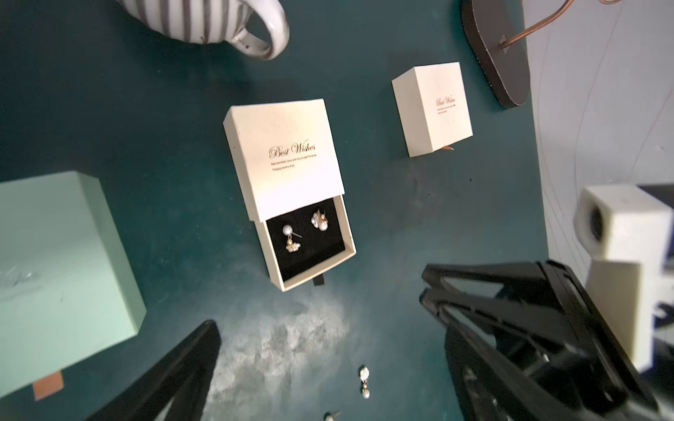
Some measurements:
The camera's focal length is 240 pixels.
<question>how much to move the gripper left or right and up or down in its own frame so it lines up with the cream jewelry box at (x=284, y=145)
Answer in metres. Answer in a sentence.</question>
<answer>The sideways and vertical offset from the gripper's axis to the cream jewelry box at (x=284, y=145) is 0.039 metres to the left and 0.045 metres up.</answer>
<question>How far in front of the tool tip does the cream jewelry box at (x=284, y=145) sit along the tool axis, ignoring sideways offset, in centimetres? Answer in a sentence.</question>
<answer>The axial distance from the jaws to the cream jewelry box at (x=284, y=145) is 11.6 centimetres.</answer>
